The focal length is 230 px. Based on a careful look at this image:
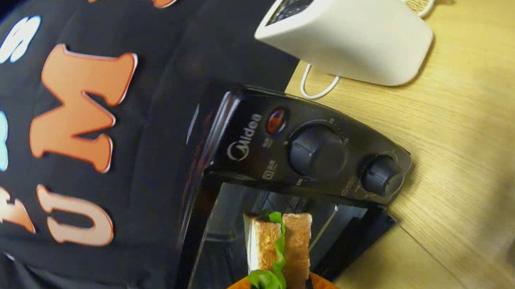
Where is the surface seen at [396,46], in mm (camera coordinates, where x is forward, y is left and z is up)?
(187, -134, 123)

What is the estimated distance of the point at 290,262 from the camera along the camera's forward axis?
118 millimetres

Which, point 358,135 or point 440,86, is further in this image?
point 440,86

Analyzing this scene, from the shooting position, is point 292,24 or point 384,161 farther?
point 292,24

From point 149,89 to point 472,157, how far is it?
1.994ft

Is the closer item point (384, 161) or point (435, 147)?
point (384, 161)

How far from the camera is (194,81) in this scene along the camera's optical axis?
53.7cm

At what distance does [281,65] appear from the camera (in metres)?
0.57

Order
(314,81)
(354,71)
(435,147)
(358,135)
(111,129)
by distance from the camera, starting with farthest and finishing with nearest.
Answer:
(111,129), (314,81), (354,71), (435,147), (358,135)

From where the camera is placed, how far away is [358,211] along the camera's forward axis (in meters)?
0.19

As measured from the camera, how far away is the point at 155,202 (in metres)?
0.63

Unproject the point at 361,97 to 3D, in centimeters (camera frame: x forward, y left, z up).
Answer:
(31.6, -14.9, 8.6)

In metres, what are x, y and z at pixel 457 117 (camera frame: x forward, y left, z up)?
(0.170, -0.196, 0.044)

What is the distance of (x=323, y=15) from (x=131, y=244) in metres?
0.87

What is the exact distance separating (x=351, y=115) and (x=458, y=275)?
10.88 inches

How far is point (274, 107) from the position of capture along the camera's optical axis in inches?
4.58

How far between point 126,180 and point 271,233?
592 millimetres

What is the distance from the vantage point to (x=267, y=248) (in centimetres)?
12.2

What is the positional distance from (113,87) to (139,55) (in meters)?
0.11

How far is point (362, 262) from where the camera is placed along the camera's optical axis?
8.20 inches

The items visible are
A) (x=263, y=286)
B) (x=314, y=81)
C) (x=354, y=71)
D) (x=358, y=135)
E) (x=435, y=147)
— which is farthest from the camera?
(x=314, y=81)

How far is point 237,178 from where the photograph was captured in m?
0.12

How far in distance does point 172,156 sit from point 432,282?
611 millimetres
